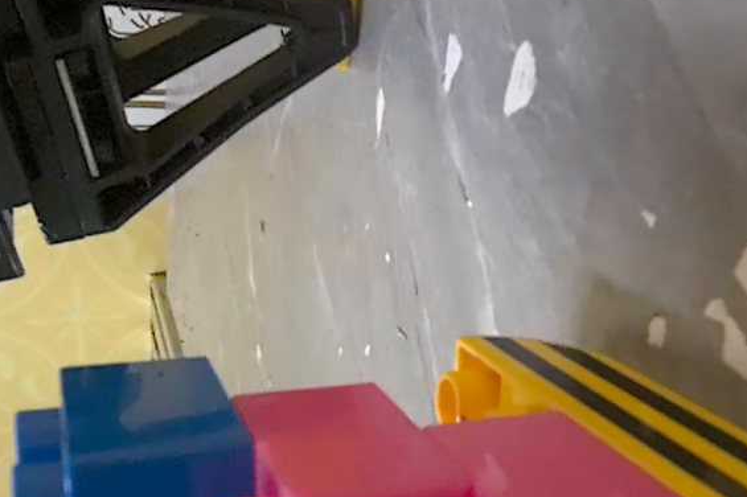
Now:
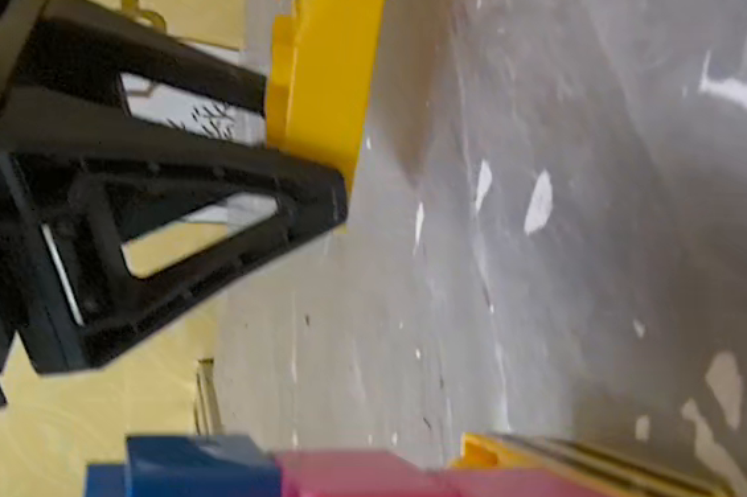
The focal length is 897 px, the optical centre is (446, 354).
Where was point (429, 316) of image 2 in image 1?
[397, 215]
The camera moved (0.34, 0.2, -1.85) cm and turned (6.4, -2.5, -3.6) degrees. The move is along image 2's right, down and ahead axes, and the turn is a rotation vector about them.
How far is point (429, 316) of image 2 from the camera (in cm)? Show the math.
In image 1: (397, 215)
Lens distortion: small, but non-square pixels can throw off triangulation
Depth by eye: about 22.1 cm
